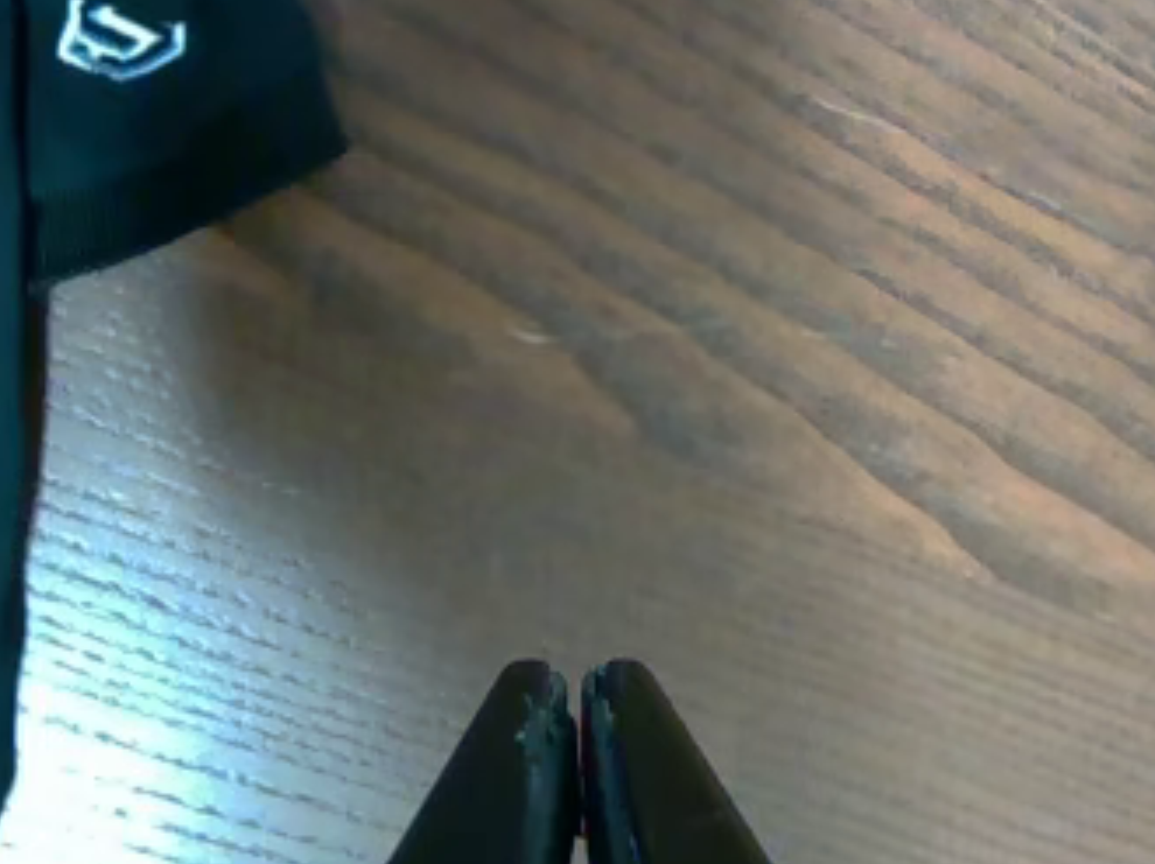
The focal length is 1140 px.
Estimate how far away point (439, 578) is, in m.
0.187
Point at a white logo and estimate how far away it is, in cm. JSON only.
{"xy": [117, 50], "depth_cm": 16.3}
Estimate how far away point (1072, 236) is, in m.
0.223
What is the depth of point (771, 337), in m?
0.204
